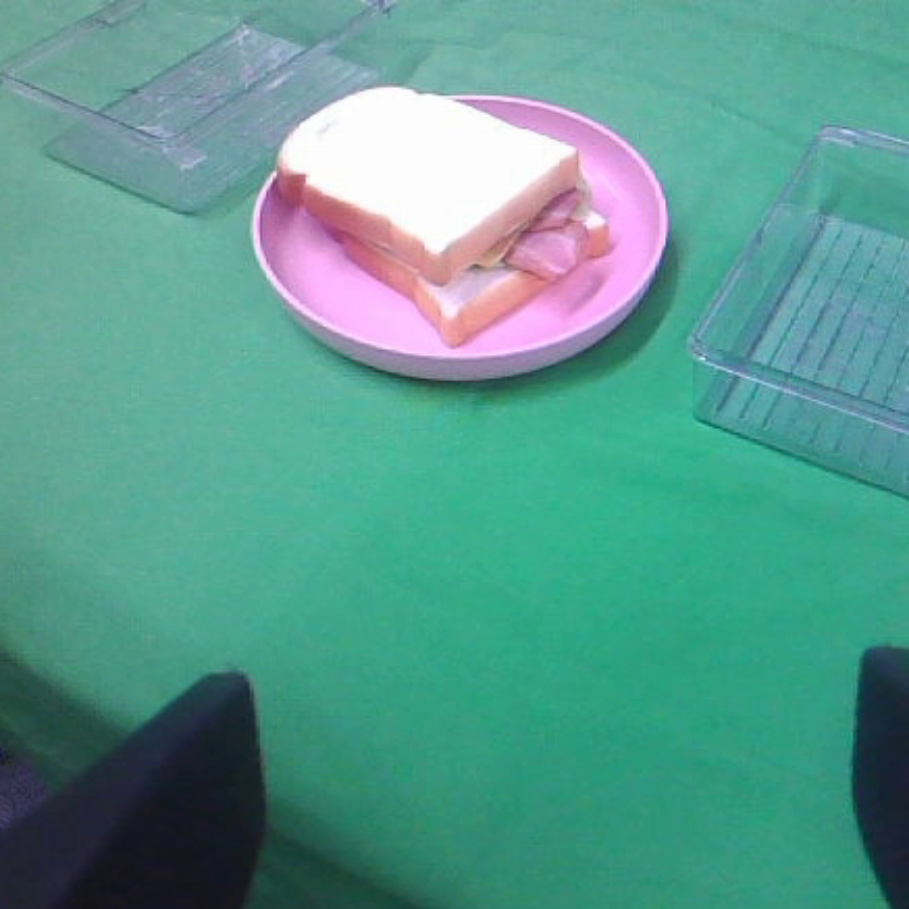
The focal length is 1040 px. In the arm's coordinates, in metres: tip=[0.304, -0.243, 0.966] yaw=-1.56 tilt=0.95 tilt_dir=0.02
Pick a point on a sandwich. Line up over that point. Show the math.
Sandwich: pixel (437, 198)
Spot straight below the gripper: below the picture
Error right in the picture: about -0.043 m
Error up in the picture: about 0.331 m
Picture right, in the arm's axes = (cos(yaw), sin(yaw)) = (cos(-1.56), sin(-1.56)) = (0.011, -1.000)
Picture up, in the arm's axes = (-sin(yaw), cos(yaw)) = (1.000, 0.011)
Move = error right * picture right + error up * picture up = -0.043 * (0.011, -1.000) + 0.331 * (1.000, 0.011) = (0.331, 0.047) m
Goal = tip + move = (0.304, -0.243) + (0.331, 0.047) = (0.635, -0.196) m
Length of the move = sqrt(0.331^2 + 0.047^2) = 0.334 m
Lined up already (within 0.02 m)? 0.334 >= 0.02, so no
